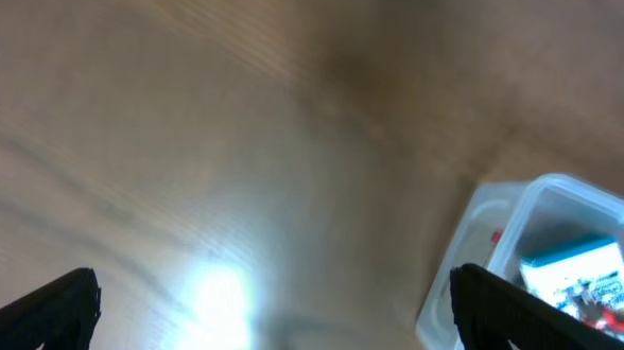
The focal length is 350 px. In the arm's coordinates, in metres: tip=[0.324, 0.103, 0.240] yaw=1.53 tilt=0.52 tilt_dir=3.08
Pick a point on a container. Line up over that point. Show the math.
Container: at (554, 210)
Where the gripper would land: (281, 209)
Gap right in the image ≈ 0.271 m
Gap up in the image ≈ 0.002 m
Image right, in the arm's axes = (cos(yaw), sin(yaw)) = (cos(1.53), sin(1.53)) = (0.041, 0.999)
Image up, in the arm's axes = (-sin(yaw), cos(yaw)) = (-0.999, 0.041)
Move = gap right × image right + gap up × image up = 0.271 × (0.041, 0.999) + 0.002 × (-0.999, 0.041) = (0.009, 0.271) m
New position = tip + move = (0.324, 0.103) + (0.009, 0.271) = (0.333, 0.374) m
Length of the move = √(0.009² + 0.271²) = 0.271 m
Lined up before moving (within 0.02 m)? 0.271 ≥ 0.02, so no
